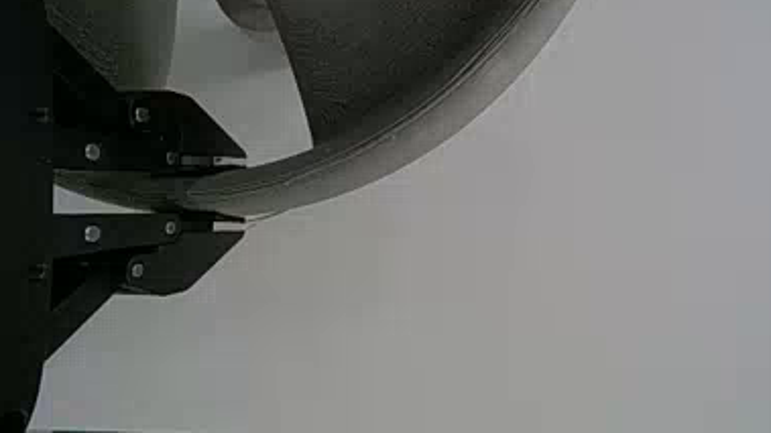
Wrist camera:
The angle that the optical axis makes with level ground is 82°.
